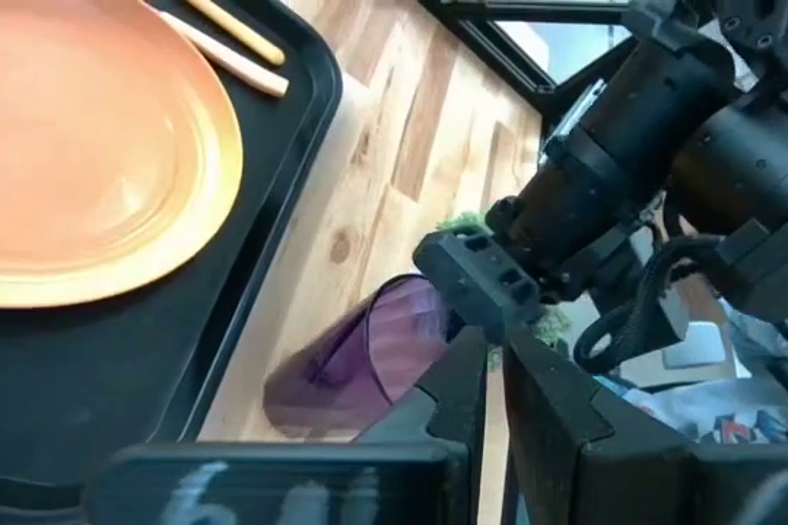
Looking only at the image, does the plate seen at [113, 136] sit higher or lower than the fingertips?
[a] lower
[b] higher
b
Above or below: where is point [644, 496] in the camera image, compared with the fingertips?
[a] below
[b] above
a
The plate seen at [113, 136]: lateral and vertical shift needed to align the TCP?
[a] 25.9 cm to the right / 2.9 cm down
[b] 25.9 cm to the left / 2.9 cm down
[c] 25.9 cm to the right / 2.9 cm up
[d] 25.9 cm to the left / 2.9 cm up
d
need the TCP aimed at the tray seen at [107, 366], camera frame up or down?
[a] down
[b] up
a
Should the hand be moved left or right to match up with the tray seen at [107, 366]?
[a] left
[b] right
a
